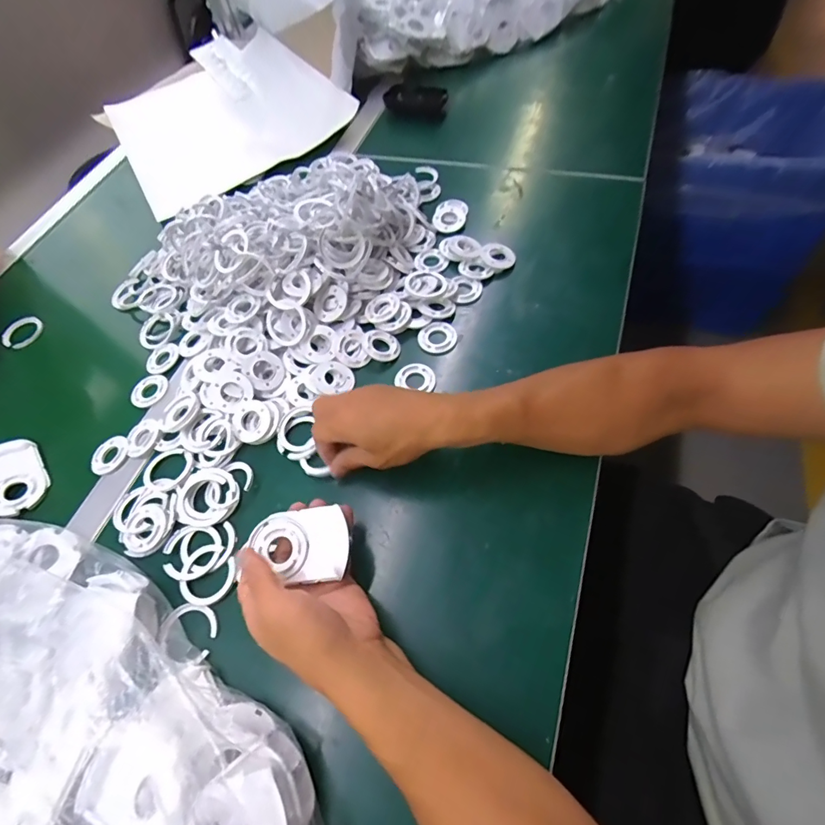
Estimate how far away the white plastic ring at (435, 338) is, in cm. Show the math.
Edge pixels: (417, 338), (457, 338)
True size ≈ 4.6 cm
Apparent size = 457 − 417 = 40 px
Focal length ≈ 430 px
Depth = focal length × true size / apparent size = 430 × 4.6 / 40 = 49.4 cm
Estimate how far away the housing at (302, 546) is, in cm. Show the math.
Edge pixels: (244, 546), (350, 546)
True size ≈ 8.7 cm
Apparent size = 350 − 244 = 106 px
Depth = focal length × true size / apparent size = 430 × 8.7 / 106 = 35.3 cm
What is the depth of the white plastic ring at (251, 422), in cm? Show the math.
Edge pixels: (254, 399), (254, 445)
True size ≈ 4.8 cm
Apparent size = 445 − 399 = 46 px
Depth = focal length × true size / apparent size = 430 × 4.8 / 46 = 44.9 cm
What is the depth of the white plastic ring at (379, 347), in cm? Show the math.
Edge pixels: (363, 345), (400, 345)
True size ≈ 4.2 cm
Apparent size = 400 − 363 = 37 px
Depth = focal length × true size / apparent size = 430 × 4.2 / 37 = 48.8 cm
